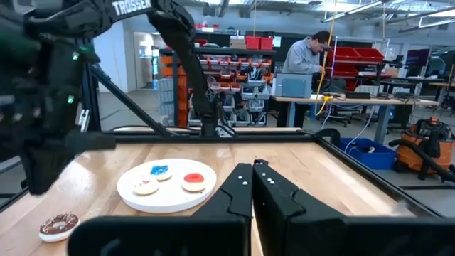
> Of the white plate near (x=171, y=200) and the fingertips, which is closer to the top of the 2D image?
The fingertips.
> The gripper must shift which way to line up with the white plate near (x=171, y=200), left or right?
Left.
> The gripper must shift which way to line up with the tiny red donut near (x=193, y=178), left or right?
Left.
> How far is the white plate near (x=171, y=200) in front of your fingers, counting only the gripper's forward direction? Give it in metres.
Roughly 0.250 m.
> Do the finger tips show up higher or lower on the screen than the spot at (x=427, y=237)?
Higher.
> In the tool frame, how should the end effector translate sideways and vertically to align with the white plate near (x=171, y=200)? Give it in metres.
0.115 m to the left, 0.212 m down.
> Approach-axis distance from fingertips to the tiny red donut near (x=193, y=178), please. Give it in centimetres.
Roughly 30.6 cm.
